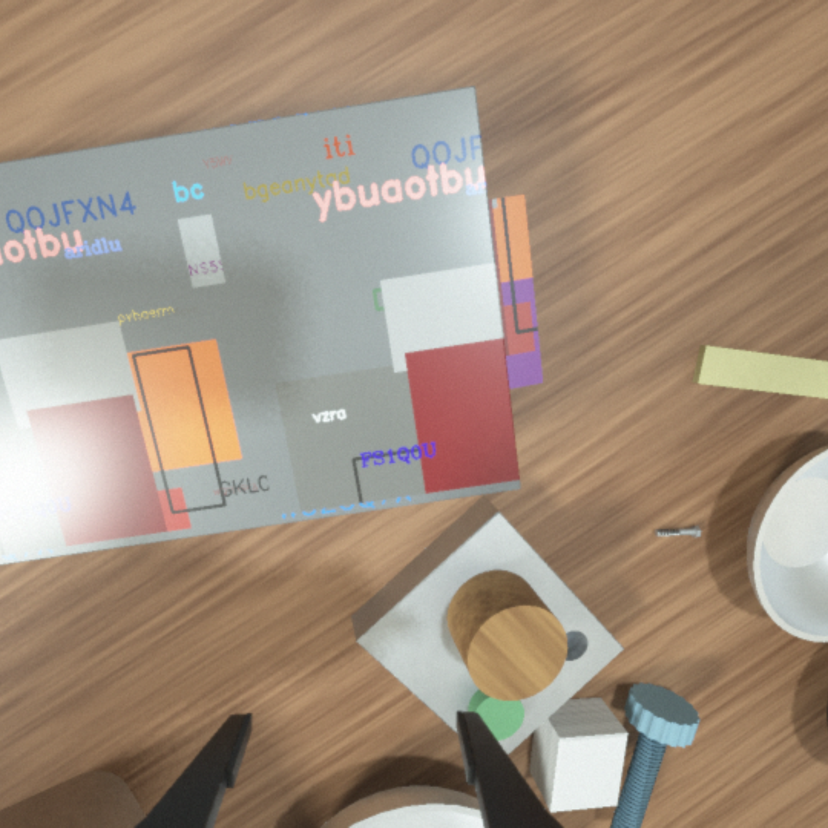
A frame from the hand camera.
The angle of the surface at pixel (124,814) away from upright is 0°.
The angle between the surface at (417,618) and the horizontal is 0°.
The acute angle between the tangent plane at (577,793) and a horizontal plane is 0°.
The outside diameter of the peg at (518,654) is 36 millimetres.
